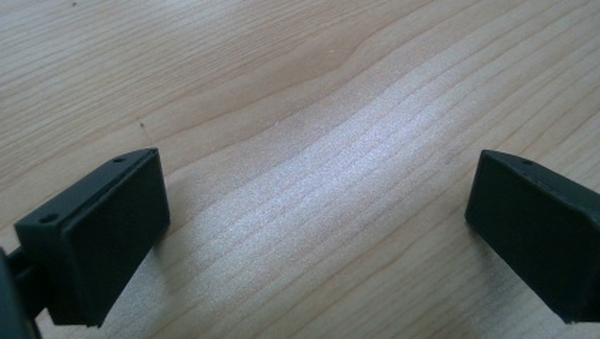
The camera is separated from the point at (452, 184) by 10.2 cm.
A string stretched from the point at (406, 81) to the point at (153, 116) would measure 9.5 cm.
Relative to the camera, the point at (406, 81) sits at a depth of 11.7 cm.
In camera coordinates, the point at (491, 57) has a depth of 12.2 cm.
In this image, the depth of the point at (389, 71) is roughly 11.9 cm.
